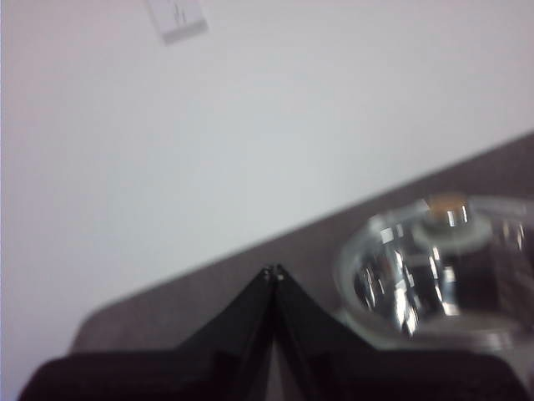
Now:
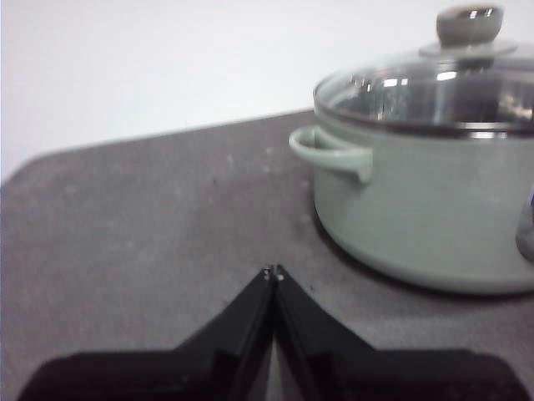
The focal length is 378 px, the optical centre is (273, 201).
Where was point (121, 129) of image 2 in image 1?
[159, 271]
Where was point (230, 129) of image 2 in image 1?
[255, 253]
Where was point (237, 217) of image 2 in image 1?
hidden
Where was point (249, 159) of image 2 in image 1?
hidden
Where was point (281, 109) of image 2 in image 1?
[295, 221]
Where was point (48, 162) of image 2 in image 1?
[102, 318]
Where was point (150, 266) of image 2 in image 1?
out of view
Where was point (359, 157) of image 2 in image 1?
hidden
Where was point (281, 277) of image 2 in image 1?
on the gripper
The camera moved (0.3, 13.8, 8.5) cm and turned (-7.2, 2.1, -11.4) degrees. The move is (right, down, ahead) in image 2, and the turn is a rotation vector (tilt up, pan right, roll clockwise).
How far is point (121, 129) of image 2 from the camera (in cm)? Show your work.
In image 1: (159, 271)
Lens distortion: small
Without the rotation = (159, 271) rotated by (7.2, -2.1, 11.4) degrees = (138, 198)
Disparity in y = 198 - 129 = 69 px
Pixels from centre = 198 - 201 = -3 px
Depth = (focal length * move down - pixels from centre * move ahead) / disparity = (378 * 13.8 - (-3) * 8.5) / 69 = (5216.4 - (-25.5)) / 69 = 5241.9 / 69 = 76.0 cm
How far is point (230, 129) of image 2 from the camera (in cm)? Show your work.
In image 1: (255, 253)
Lens distortion: small
Without the rotation = (255, 253) rotated by (7.2, -2.1, 11.4) degrees = (236, 200)
Disparity in y = 200 - 129 = 71 px
Pixels from centre = 200 - 201 = -1 px
Depth = (focal length * move down - pixels from centre * move ahead) / disparity = (378 * 13.8 - (-1) * 8.5) / 71 = (5216.4 - (-8.5)) / 71 = 5224.9 / 71 = 73.6 cm
